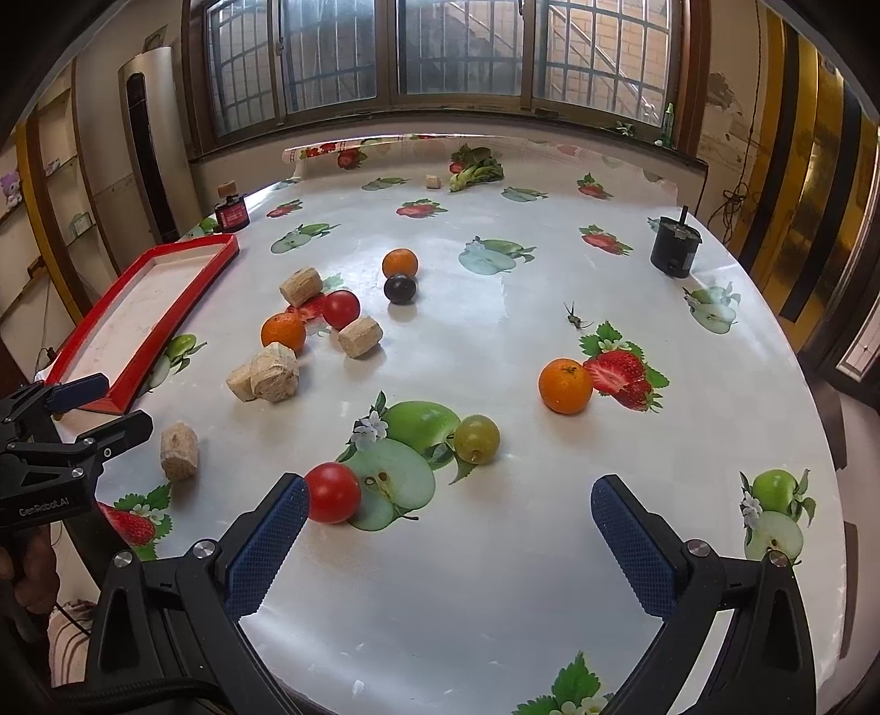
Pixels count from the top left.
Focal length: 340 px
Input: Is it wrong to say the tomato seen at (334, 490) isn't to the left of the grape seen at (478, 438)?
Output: yes
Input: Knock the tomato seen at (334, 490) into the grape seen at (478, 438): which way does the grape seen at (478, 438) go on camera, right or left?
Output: right
